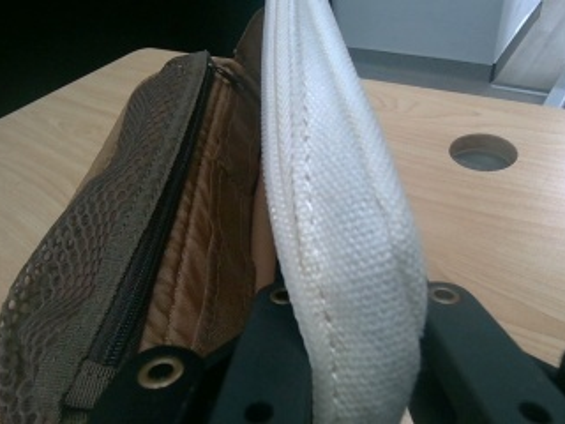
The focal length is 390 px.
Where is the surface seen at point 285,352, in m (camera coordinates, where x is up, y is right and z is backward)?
(-0.023, 0.001, -0.062)

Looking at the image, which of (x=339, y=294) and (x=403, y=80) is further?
(x=403, y=80)

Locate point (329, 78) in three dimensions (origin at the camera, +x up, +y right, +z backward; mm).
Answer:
(28, 10, -80)

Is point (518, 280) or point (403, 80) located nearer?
point (518, 280)

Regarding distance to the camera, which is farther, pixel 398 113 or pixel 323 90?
pixel 398 113

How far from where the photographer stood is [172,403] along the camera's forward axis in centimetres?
5.3

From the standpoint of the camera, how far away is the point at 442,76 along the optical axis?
1.588m

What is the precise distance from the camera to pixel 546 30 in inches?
67.87

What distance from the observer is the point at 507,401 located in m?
0.047

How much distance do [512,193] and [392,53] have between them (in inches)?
64.86

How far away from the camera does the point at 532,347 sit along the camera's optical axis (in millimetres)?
179

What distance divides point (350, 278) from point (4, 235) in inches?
14.06

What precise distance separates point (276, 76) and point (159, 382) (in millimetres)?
60

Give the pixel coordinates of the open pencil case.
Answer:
[336, 202]

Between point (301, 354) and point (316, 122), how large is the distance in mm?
42

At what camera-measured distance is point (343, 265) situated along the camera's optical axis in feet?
0.212

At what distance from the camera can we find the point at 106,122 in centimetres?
45.2

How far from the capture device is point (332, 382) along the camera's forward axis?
62mm
